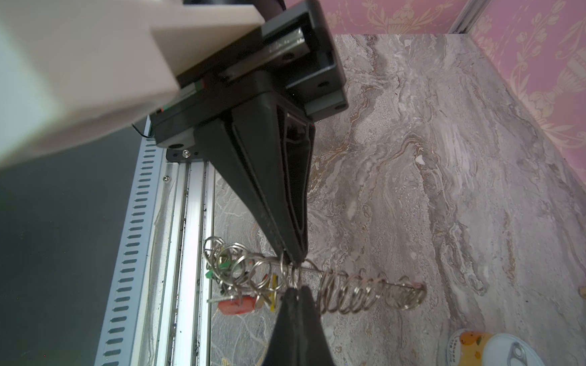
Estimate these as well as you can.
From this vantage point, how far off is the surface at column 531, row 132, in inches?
19 inches.
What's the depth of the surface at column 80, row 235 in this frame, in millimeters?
Looks like 338 millimeters.
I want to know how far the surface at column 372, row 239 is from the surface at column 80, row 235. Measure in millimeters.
That's roughly 438 millimeters.
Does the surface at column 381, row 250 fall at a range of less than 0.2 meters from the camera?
Nope.
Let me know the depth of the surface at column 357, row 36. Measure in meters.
Approximately 0.58 meters.
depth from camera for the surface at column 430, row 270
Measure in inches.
I'd say 14 inches.
